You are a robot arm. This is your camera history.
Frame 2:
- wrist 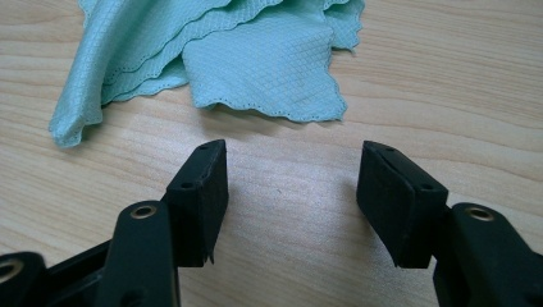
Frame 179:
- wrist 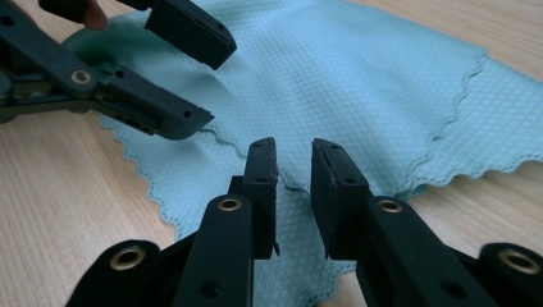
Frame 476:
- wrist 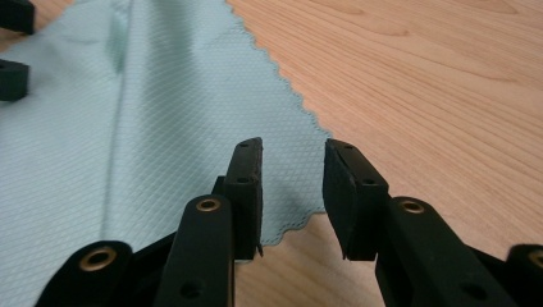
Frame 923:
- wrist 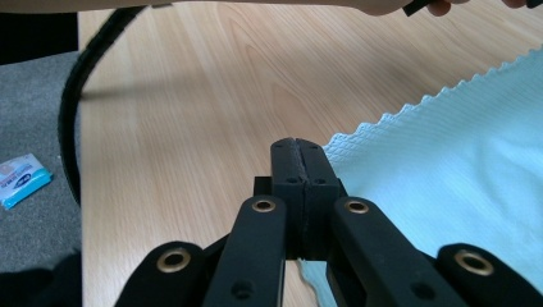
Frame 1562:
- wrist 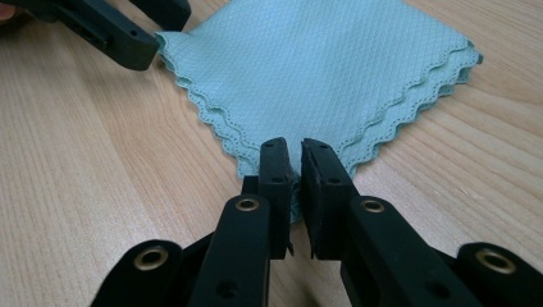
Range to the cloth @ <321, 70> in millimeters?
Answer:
144 millimeters
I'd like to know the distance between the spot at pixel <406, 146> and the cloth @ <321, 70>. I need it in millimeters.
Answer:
57 millimeters
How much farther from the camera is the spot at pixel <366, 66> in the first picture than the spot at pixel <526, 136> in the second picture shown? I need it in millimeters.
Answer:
44 millimeters
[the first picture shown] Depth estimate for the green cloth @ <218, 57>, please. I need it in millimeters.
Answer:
128 millimeters
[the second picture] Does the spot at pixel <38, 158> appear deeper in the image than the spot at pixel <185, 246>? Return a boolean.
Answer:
True
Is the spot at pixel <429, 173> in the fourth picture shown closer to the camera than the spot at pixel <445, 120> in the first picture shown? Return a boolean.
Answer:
False
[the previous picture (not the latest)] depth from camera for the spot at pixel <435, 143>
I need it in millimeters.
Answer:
179 millimeters
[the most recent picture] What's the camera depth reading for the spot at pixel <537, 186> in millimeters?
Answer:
107 millimeters
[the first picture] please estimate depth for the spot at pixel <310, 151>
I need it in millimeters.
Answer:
118 millimeters
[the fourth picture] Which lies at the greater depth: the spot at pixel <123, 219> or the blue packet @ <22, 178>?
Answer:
The blue packet @ <22, 178>
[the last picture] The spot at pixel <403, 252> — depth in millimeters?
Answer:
52 millimeters
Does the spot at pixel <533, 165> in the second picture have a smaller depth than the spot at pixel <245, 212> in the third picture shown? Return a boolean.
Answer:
False
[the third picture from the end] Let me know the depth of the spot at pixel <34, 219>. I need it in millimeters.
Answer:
127 millimeters
